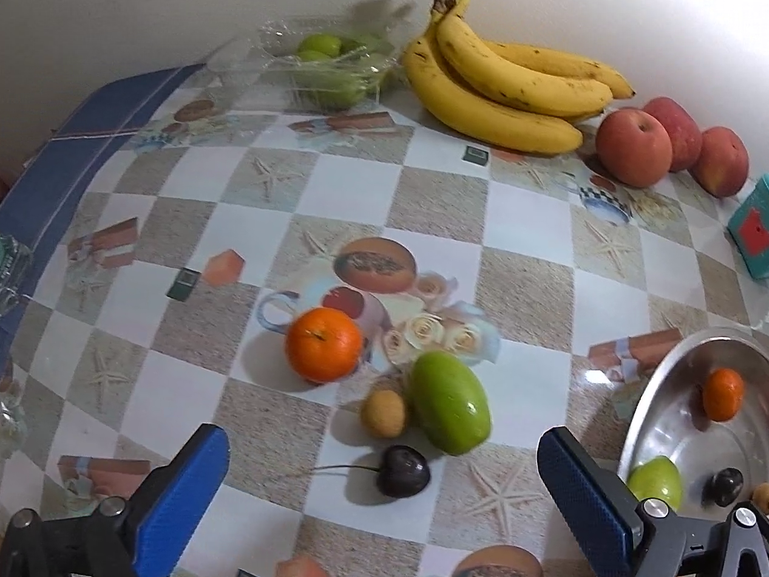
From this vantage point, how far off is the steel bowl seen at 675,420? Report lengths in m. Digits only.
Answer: 0.182
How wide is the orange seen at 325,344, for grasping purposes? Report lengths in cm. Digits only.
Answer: 3.9
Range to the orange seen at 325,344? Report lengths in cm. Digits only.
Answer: 18.0
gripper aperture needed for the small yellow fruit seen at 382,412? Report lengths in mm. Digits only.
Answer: 22
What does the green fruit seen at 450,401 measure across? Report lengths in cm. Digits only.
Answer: 3.4
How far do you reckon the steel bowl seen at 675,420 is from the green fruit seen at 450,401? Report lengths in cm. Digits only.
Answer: 16.6
